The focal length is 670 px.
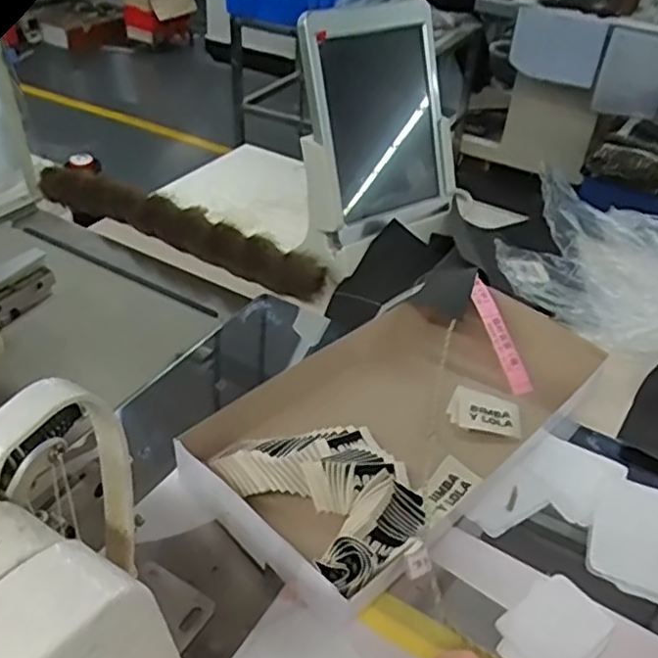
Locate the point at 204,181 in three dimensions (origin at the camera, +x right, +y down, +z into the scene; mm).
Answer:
(-147, -174, 799)

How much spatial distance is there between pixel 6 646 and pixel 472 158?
8.487ft

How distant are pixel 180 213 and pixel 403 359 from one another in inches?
12.09

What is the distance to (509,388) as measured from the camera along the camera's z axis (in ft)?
1.785

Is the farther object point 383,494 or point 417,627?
point 383,494

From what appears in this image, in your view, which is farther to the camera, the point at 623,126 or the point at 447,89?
the point at 447,89

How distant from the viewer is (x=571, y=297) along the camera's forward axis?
1.978ft

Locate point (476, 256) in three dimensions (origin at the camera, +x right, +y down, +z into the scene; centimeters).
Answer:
(15.3, -7.6, 70.3)

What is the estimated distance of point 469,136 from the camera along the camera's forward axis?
2.546 m

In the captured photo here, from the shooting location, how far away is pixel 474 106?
8.225 feet

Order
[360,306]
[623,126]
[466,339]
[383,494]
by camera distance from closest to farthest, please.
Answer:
[383,494] < [466,339] < [360,306] < [623,126]

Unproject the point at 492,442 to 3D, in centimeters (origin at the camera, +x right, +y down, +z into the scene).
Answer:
(12.1, 8.4, 49.8)

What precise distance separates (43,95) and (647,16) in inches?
82.23

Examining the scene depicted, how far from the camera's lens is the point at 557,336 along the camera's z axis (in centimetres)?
55.4

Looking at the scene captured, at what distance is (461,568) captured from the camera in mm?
417

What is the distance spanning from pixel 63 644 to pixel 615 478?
0.449 metres

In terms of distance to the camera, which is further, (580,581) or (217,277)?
(217,277)

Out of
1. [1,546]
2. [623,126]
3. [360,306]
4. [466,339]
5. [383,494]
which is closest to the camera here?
[1,546]

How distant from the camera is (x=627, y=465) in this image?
1.626 feet

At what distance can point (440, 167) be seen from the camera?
0.685m

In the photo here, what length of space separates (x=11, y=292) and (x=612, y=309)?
0.486 meters

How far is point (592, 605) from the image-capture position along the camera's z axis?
0.404 m

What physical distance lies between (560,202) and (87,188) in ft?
1.637
